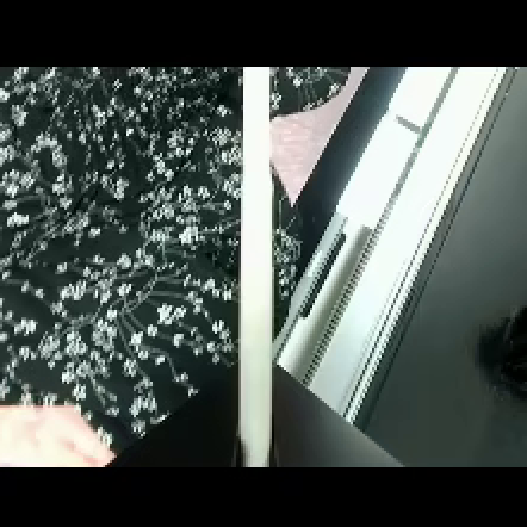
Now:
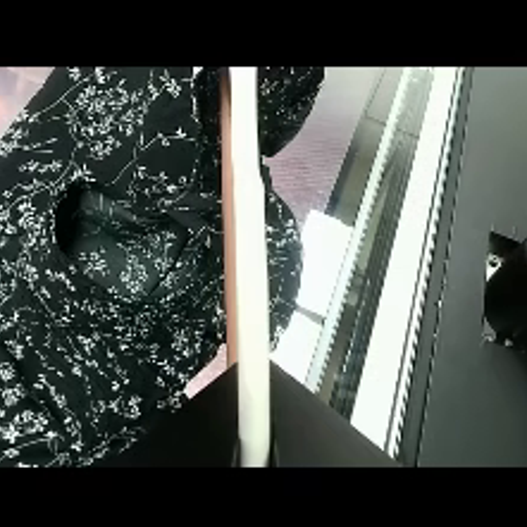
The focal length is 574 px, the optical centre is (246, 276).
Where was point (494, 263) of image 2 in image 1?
out of view
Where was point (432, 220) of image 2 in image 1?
out of view
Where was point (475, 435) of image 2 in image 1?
[520, 192]
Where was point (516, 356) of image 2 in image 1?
out of view
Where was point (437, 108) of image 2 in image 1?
out of view
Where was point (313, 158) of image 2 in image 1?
out of view
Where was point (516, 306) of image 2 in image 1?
out of view
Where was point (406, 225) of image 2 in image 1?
out of view
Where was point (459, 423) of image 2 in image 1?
[506, 181]
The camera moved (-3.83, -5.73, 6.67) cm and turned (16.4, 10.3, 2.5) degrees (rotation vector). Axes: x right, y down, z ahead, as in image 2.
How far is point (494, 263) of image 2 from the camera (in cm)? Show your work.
In image 1: out of view, so can't triangulate
Depth by eye ≈ 57.3 cm
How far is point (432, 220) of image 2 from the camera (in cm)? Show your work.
In image 1: out of view, so can't triangulate
Depth by eye ≈ 59.3 cm
